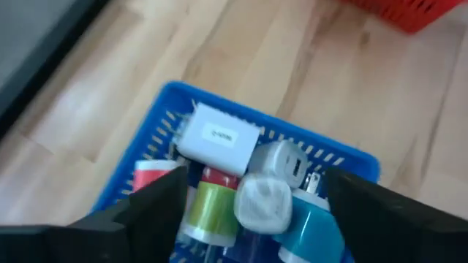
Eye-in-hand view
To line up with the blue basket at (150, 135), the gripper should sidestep left.
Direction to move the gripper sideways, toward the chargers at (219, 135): left.
